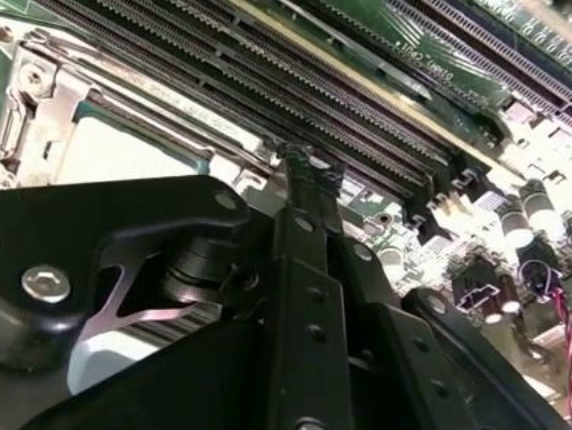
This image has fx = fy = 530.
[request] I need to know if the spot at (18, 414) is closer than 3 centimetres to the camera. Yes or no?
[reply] no
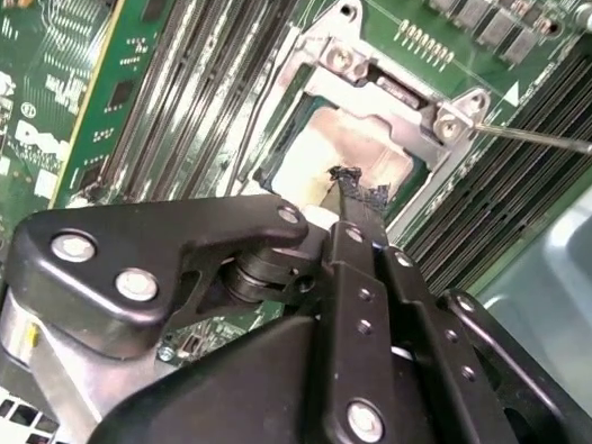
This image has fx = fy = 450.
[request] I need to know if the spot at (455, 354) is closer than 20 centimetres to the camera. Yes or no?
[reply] yes
